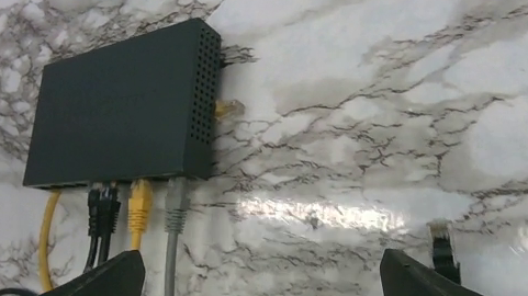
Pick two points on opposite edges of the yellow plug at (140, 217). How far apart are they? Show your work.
Real size: about 3.8 cm
Edges: (140, 180), (140, 240)
Apparent size = 240 - 180 = 60 px
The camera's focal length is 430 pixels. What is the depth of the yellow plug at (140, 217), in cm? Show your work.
Distance from the camera = focal length * real size / apparent size = 430 * 3.8 / 60 = 27.2 cm
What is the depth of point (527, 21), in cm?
21.9
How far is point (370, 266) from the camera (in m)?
0.237
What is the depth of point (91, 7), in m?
0.363
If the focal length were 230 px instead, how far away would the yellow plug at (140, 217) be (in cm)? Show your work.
Distance from the camera = focal length * real size / apparent size = 230 * 3.8 / 60 = 14.6 cm
